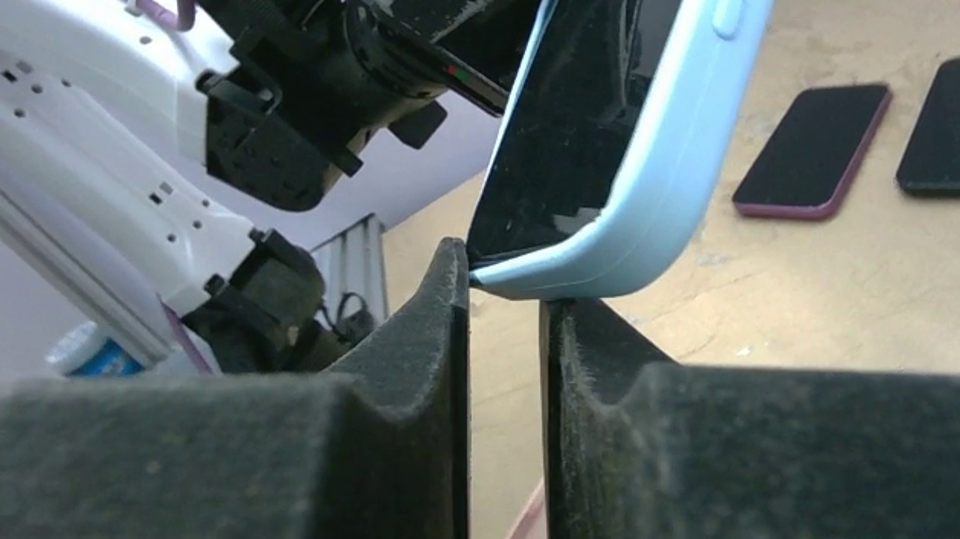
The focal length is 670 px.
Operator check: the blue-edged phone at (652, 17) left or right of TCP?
right

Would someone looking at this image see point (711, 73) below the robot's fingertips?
no

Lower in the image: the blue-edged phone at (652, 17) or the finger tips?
the finger tips

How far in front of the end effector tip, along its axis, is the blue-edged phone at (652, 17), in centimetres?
1.5 cm

